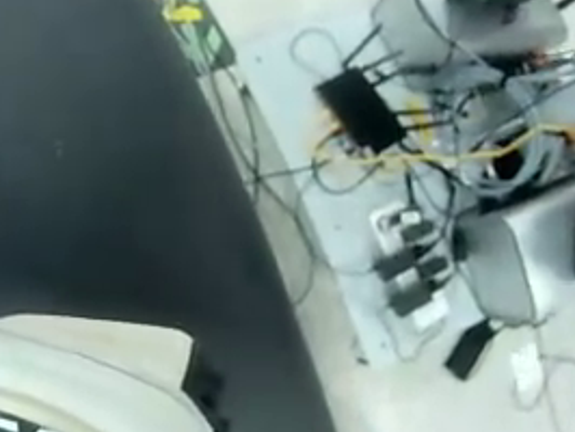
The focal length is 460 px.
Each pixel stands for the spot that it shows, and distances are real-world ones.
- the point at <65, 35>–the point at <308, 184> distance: 729 mm.
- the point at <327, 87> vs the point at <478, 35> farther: The point at <327, 87>.
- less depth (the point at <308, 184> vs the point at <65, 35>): The point at <65, 35>.
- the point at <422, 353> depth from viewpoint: 1097 mm.
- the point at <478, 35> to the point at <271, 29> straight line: 524 mm.
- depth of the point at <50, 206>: 276 mm.
